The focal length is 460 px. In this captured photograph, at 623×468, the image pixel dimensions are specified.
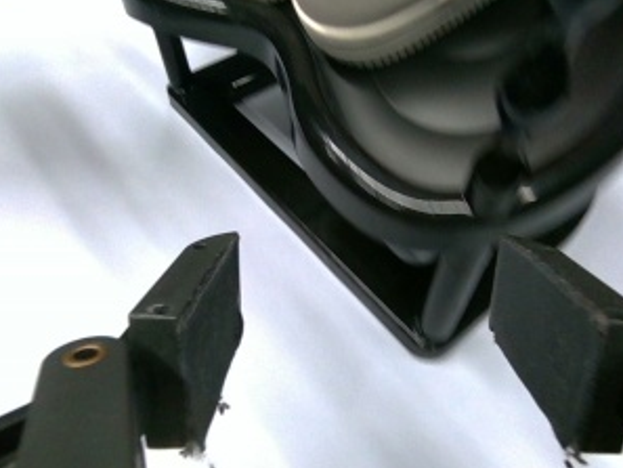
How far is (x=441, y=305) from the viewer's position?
191mm

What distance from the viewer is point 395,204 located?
0.15m

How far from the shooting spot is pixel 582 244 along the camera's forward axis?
0.824 feet

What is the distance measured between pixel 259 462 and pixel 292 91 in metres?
0.15

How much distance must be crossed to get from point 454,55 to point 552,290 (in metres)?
0.12

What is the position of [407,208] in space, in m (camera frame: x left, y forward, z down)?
(-0.031, 0.146, -0.008)

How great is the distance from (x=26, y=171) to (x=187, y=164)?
0.11 metres

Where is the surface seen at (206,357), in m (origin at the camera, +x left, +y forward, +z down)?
(0.018, 0.079, 0.021)

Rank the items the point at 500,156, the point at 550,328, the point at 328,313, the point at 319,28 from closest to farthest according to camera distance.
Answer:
the point at 550,328 < the point at 500,156 < the point at 319,28 < the point at 328,313

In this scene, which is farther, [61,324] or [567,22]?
[61,324]

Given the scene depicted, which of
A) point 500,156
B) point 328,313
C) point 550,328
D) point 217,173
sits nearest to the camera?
point 550,328

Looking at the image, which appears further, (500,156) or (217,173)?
(217,173)

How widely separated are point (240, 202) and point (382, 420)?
0.15 meters

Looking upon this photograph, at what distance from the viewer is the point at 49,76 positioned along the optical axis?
1.192 feet

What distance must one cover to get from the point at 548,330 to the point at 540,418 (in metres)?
0.15

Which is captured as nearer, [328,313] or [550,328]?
[550,328]

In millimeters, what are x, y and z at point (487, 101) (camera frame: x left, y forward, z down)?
(-62, 157, -46)

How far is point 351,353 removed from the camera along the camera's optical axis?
0.721ft

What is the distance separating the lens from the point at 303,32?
18.9 centimetres

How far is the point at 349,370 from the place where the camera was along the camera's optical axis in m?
0.21

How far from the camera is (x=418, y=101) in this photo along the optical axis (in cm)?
16.7

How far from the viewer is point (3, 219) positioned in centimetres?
27.9

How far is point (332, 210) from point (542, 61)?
15.9cm
